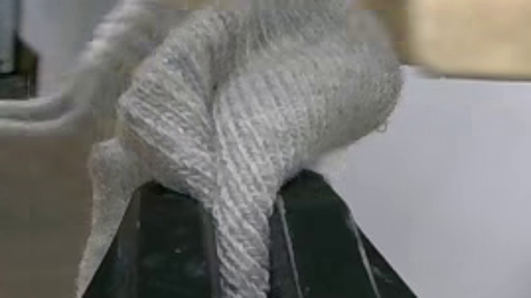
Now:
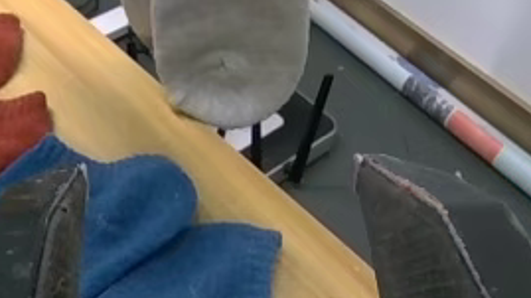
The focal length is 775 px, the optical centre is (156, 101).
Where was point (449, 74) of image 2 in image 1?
out of view
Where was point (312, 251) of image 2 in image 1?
out of view
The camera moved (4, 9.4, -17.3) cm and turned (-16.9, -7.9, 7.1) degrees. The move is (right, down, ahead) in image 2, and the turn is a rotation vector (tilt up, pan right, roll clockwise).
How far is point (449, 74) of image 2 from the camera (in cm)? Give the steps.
Same point in image 1: out of view, so can't triangulate
Depth by eye ≈ 131.6 cm
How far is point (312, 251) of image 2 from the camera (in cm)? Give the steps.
Same point in image 1: out of view, so can't triangulate
Depth by eye ≈ 33.5 cm
